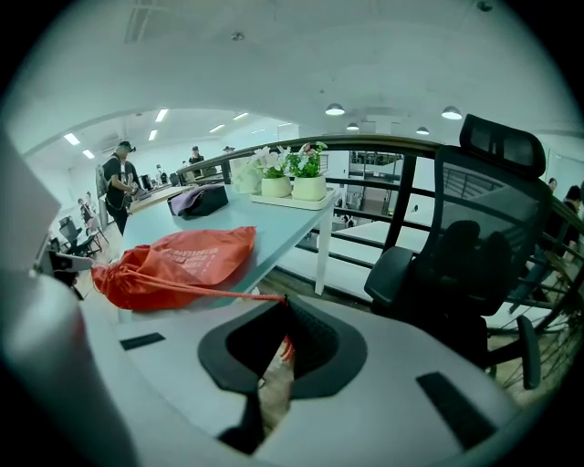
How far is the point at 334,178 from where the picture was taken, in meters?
0.703 m
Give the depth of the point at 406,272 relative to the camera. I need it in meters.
0.278 m
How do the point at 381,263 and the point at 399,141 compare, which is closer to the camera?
The point at 381,263
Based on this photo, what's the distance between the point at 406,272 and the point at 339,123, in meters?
6.479 m
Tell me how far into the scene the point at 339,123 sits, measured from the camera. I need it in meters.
4.643 m
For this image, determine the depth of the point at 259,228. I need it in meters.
0.347 m
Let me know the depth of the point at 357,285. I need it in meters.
0.885 m
